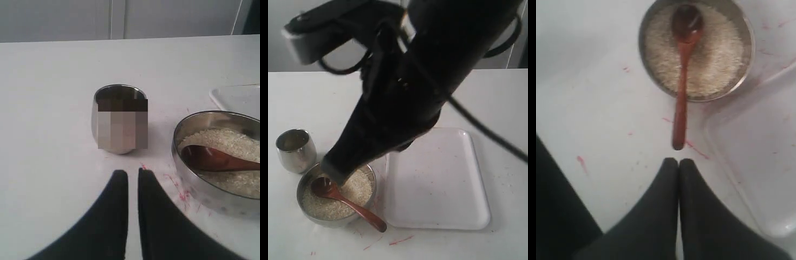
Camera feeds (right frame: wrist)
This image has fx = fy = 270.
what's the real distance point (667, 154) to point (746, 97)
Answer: Estimated: 137 millimetres.
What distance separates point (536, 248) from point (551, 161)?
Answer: Just about 115 millimetres.
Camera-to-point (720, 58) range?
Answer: Close to 332 millimetres.
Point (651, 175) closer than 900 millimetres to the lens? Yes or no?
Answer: Yes.
